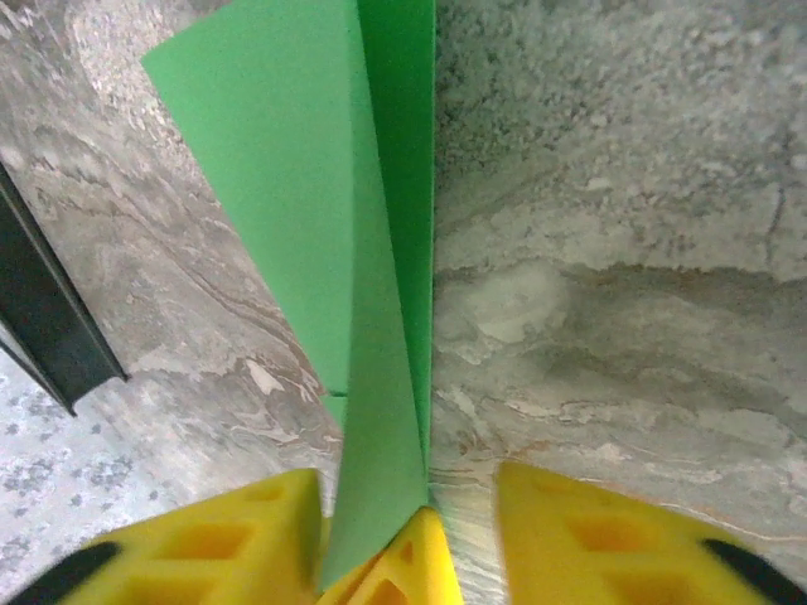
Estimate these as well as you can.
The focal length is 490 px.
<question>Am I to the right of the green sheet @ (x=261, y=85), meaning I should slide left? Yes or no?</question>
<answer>yes</answer>
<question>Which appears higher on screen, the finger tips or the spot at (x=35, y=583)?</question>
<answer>the finger tips</answer>
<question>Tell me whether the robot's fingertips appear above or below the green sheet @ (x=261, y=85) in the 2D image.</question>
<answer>below</answer>
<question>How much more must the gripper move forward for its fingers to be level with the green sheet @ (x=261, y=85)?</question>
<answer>0.041 meters</answer>
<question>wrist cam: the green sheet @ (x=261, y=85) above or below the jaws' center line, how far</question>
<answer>up 0.069 meters</answer>
